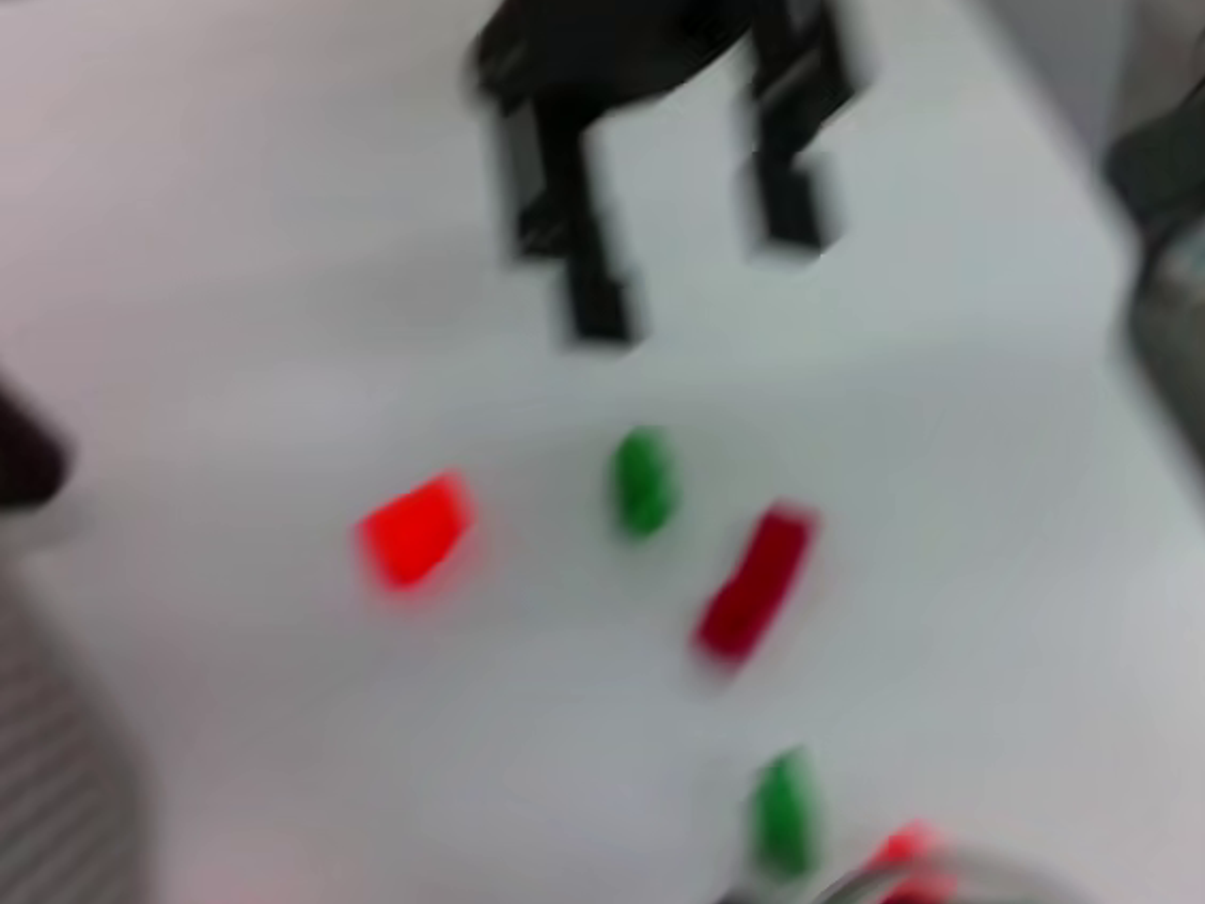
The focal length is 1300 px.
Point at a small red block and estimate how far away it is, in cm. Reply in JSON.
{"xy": [415, 533], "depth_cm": 39.1}
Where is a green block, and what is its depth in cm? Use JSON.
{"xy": [785, 849], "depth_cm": 31.3}
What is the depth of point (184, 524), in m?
0.42
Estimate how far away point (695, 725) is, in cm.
35.0
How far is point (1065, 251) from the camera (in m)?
0.45
